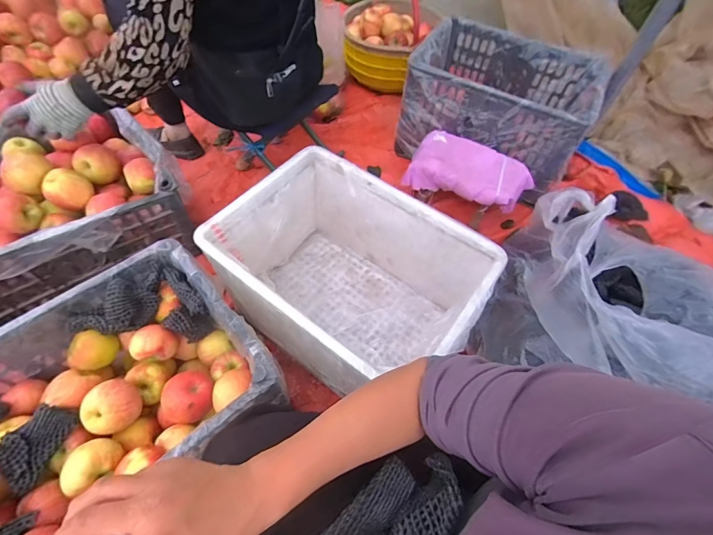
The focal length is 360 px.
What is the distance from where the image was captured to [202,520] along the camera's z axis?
0.254 meters

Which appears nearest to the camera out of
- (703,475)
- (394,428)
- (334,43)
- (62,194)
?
(703,475)

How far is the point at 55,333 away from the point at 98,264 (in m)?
0.231

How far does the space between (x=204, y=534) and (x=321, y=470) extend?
10.2 cm

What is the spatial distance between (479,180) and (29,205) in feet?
3.267

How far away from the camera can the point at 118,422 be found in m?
0.558

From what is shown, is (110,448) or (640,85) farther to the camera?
(640,85)

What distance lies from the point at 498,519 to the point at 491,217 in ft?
3.293

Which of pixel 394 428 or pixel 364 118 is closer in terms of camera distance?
pixel 394 428

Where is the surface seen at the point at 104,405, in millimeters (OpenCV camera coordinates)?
(-384, 210, 551)

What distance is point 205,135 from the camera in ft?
4.253

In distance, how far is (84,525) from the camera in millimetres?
232

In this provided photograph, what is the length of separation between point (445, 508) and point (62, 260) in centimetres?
85.2

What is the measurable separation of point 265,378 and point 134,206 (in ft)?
1.526

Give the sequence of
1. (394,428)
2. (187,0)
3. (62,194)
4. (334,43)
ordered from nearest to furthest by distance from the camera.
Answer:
(394,428), (187,0), (62,194), (334,43)

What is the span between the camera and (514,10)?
4.275ft

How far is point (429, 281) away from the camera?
84.2 centimetres

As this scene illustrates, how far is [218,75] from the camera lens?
0.764 meters

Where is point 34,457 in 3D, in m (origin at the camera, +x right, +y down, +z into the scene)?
(-0.465, 0.274, 0.522)

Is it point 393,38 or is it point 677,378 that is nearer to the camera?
point 677,378

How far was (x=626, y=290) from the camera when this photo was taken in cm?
75.1

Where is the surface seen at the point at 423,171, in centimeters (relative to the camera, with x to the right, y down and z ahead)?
(18.0, -25.8, 97.5)

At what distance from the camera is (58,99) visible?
0.673m
